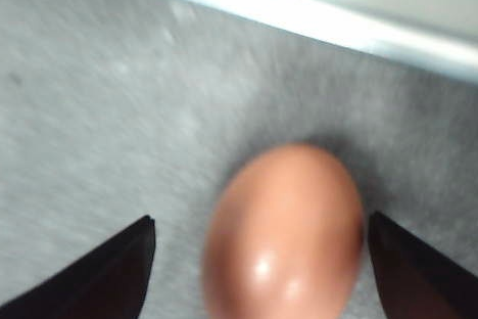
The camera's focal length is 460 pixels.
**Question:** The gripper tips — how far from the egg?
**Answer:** 0.010 m

